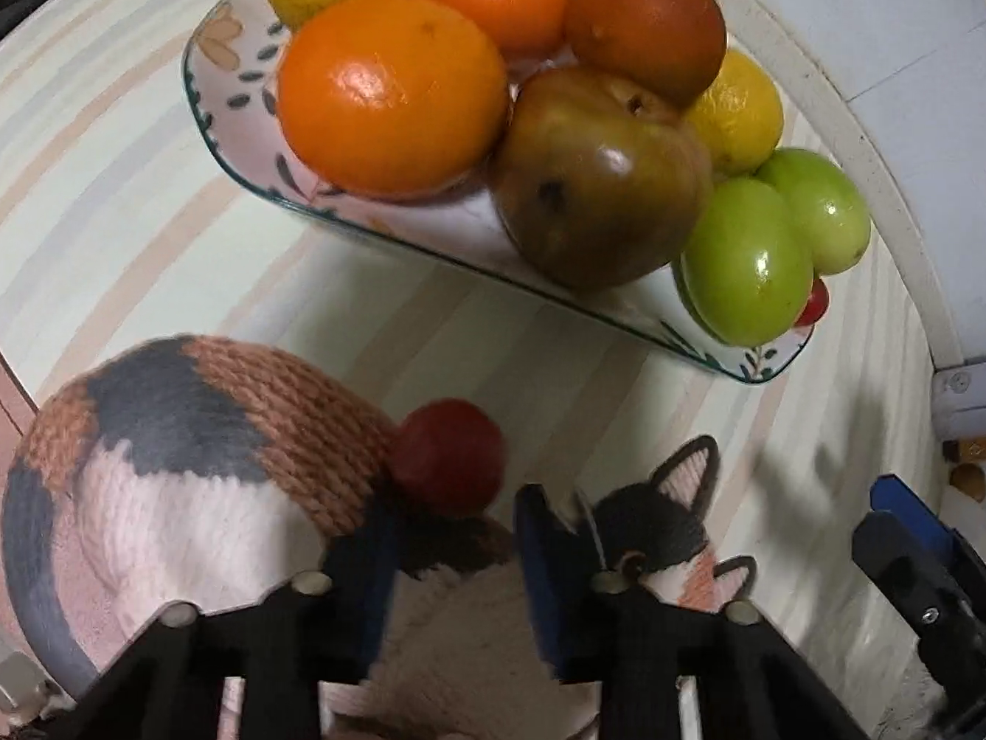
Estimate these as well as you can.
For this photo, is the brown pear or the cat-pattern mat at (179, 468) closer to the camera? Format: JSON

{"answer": "brown pear"}

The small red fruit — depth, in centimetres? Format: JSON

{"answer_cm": 11.2}

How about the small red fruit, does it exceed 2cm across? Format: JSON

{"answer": true}

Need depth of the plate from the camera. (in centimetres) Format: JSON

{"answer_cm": 10.3}

